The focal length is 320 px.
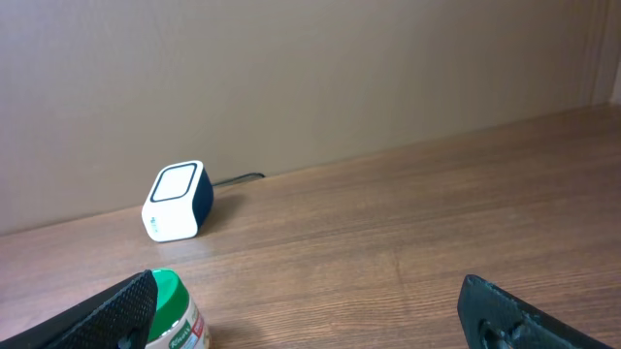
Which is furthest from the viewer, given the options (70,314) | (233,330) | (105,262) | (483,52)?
(483,52)

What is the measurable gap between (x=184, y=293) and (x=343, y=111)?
1.406ft

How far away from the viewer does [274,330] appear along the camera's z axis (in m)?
0.31

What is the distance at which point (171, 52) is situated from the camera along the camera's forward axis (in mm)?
548

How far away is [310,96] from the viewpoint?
0.58m

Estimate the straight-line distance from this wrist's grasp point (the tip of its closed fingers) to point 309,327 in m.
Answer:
0.24

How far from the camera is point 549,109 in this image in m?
0.60

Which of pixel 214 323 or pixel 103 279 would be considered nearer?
pixel 214 323

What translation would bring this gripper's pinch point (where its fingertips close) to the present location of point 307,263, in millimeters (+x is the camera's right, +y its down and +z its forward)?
(0, 77, 295)

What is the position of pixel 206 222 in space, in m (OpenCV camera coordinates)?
(-0.176, 0.085, 0.545)

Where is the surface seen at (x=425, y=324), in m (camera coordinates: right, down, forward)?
(0.105, 0.135, 0.278)

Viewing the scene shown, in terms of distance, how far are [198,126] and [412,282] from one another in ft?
1.56

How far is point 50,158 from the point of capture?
2.087 ft

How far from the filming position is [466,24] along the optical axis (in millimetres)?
533

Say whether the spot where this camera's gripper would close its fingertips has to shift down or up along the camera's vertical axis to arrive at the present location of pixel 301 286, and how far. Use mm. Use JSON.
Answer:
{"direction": "down", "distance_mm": 94}

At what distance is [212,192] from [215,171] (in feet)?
0.26

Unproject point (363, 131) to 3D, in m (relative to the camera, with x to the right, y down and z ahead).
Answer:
(0.109, -0.082, 0.616)

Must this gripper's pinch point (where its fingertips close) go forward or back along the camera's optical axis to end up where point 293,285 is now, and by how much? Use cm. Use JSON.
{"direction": "forward", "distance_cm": 26.6}

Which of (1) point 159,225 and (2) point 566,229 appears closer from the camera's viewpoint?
(2) point 566,229

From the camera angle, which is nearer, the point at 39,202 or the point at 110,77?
the point at 110,77

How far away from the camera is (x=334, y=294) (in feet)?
1.10

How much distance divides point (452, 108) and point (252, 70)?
0.38 metres

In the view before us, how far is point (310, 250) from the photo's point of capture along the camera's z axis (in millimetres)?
410

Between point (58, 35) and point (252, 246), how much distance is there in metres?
0.49

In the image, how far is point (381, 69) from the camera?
0.56 meters

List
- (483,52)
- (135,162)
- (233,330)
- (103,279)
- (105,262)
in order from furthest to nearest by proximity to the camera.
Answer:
1. (135,162)
2. (483,52)
3. (105,262)
4. (103,279)
5. (233,330)

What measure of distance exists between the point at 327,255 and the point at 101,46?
20.58 inches
